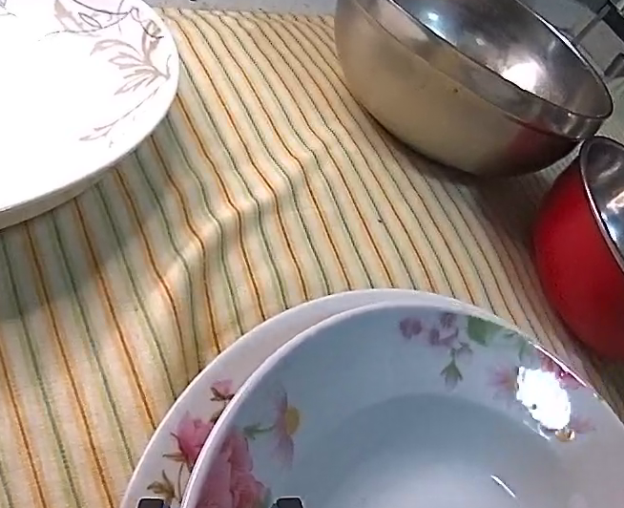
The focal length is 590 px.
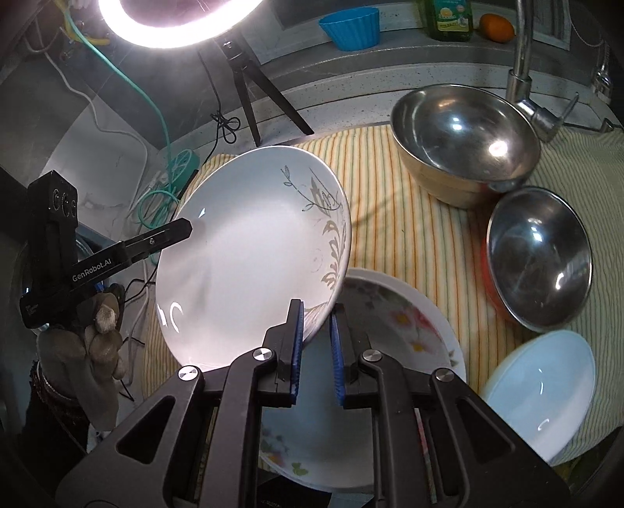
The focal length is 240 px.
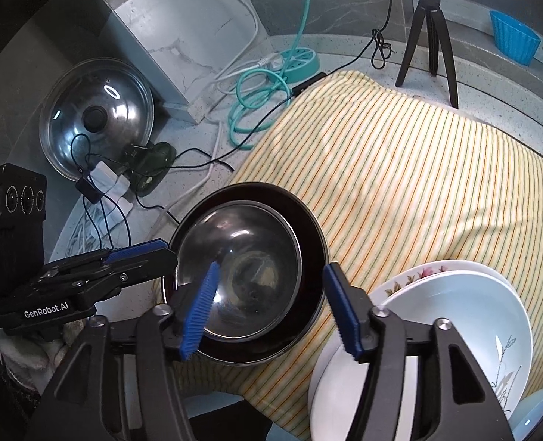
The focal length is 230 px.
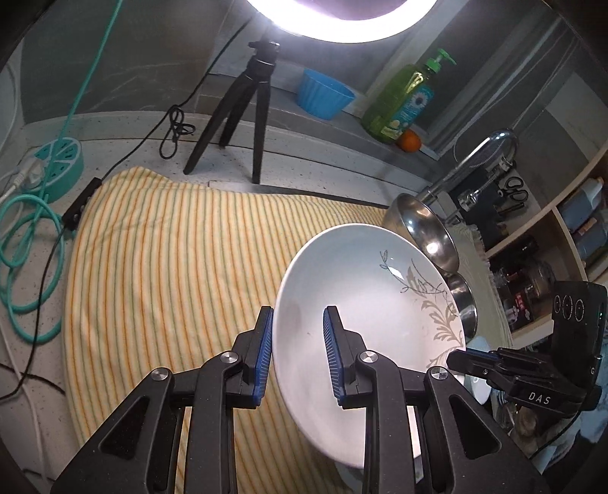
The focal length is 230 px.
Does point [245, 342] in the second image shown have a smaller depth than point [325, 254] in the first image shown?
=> yes
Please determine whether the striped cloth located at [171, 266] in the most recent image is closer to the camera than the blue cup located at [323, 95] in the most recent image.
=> yes
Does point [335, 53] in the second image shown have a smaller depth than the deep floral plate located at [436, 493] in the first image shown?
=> no
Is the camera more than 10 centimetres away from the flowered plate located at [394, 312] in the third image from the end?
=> yes
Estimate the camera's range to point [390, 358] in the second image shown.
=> about 7.6 centimetres
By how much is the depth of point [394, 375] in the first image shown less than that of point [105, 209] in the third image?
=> 21.4 centimetres
